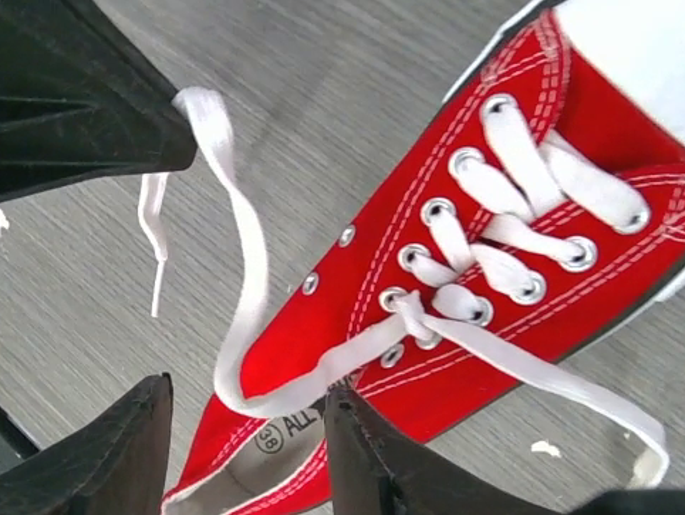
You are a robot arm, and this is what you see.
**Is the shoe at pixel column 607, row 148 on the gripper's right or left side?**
right

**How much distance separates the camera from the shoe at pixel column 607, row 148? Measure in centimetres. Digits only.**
16.5

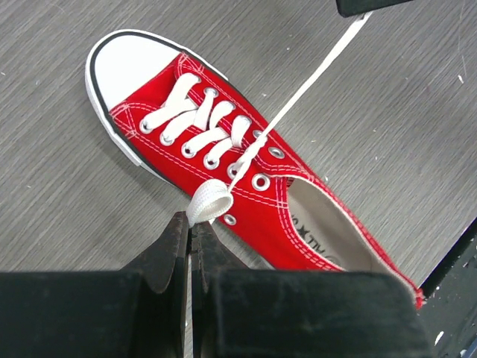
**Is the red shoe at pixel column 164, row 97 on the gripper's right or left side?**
left

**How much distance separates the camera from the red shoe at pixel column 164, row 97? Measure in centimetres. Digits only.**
21.3

